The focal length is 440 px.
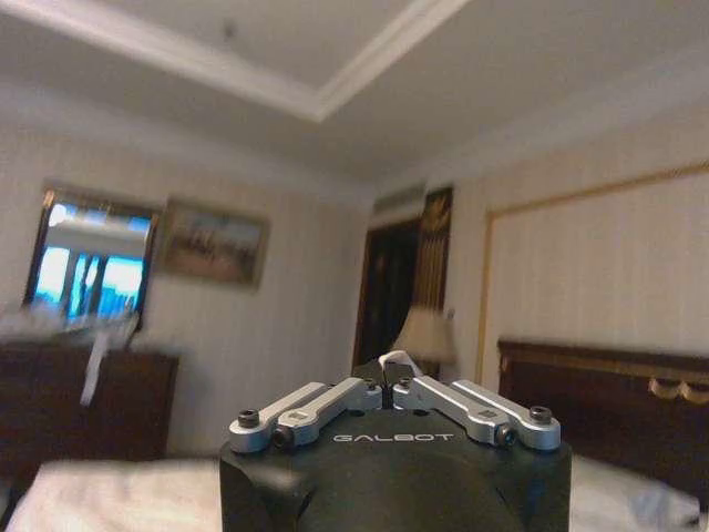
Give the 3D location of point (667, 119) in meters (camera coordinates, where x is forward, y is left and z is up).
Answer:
(1.982, -1.418, 0.697)

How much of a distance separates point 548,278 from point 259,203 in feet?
7.83

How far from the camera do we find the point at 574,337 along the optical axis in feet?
7.22

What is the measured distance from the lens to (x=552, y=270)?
7.790 feet

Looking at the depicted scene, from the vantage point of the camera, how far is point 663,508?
1.57m

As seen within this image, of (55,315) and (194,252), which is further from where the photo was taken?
(194,252)

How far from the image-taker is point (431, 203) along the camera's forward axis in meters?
3.38

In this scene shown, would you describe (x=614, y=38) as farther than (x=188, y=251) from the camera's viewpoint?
No

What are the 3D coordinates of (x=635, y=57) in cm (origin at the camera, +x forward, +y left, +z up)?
(198.8, -127.5, 98.3)

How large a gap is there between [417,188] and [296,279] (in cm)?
129.9

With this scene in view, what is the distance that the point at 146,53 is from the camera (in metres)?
2.38

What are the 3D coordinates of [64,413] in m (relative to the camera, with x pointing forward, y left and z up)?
(2.543, 1.718, -0.837)

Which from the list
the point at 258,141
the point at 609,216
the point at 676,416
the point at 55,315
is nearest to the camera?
the point at 676,416

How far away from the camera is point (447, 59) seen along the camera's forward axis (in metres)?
2.15

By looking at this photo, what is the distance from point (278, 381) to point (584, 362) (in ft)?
8.06

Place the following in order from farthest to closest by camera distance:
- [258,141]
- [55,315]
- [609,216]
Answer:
[258,141]
[55,315]
[609,216]

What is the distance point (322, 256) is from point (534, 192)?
6.564 feet

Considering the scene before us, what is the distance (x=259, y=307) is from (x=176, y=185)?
117.0cm

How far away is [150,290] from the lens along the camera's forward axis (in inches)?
128.10

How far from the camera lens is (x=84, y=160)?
10.104ft

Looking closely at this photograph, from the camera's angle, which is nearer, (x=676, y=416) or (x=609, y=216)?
(x=676, y=416)

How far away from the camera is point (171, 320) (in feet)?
10.88

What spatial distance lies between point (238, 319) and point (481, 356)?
1.95 meters
